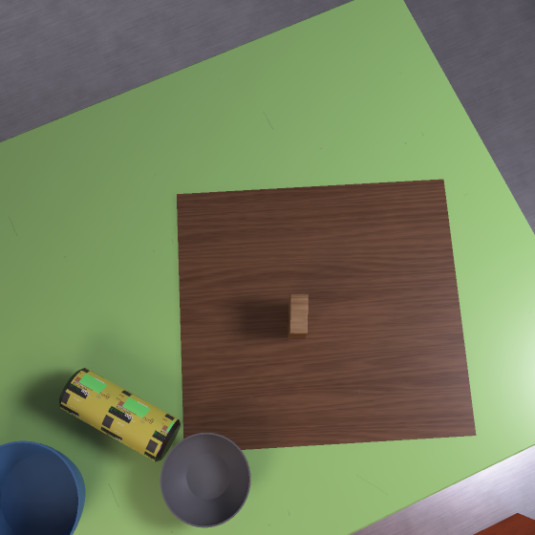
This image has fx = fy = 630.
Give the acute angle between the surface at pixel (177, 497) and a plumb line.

38°

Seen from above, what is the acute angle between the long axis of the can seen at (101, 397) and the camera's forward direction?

62°

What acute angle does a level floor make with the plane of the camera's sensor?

13°

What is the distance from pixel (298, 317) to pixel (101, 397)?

239 mm

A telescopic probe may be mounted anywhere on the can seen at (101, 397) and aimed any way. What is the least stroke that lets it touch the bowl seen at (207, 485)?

5 mm

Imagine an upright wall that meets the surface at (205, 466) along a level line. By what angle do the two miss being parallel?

90°

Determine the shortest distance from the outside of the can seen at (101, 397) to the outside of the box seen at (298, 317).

159 mm

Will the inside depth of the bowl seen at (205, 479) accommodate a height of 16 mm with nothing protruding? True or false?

true

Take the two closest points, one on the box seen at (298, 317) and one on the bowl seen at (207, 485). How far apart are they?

135 mm

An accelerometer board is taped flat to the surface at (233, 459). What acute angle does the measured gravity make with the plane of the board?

43°

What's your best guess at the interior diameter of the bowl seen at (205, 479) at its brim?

97 mm

